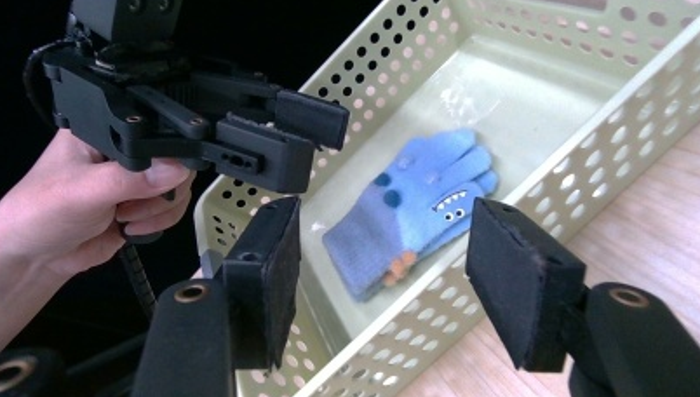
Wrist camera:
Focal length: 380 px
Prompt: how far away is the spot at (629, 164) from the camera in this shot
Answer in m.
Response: Roughly 0.191 m from the viewpoint.

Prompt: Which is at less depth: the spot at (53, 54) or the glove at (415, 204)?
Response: the spot at (53, 54)

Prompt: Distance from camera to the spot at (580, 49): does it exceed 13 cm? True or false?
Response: true

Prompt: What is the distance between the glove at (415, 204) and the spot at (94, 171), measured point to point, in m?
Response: My estimate is 0.188 m.

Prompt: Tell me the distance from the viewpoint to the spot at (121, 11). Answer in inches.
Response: The depth is 6.9 in.

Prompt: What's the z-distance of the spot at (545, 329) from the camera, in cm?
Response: 7.3 cm from the camera.

